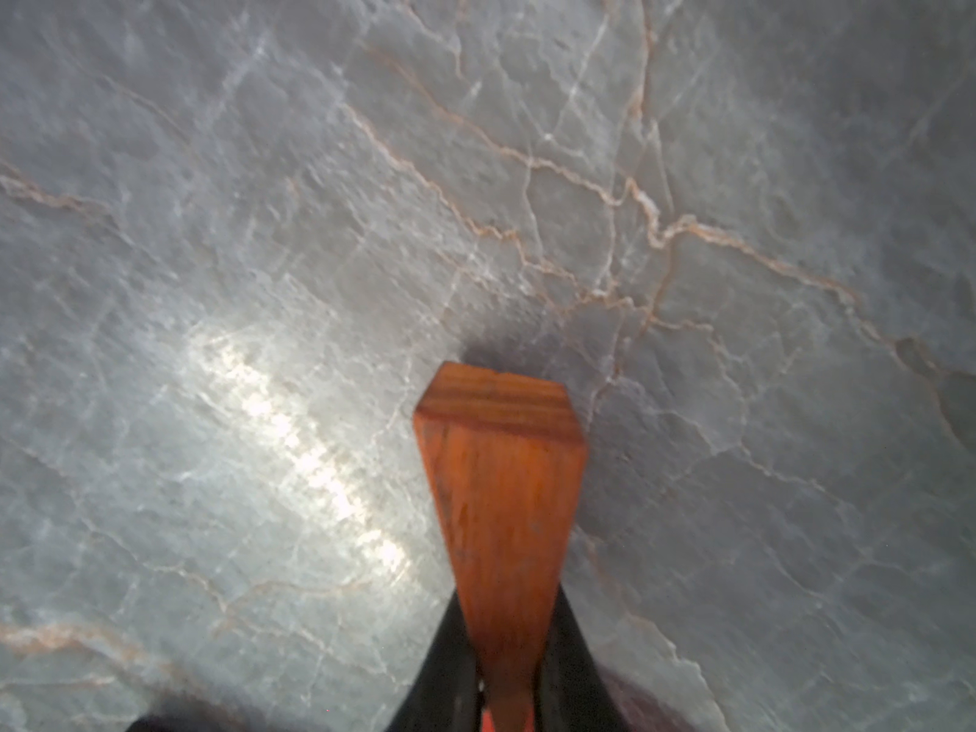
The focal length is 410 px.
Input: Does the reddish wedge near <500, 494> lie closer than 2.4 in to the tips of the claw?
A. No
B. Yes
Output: B
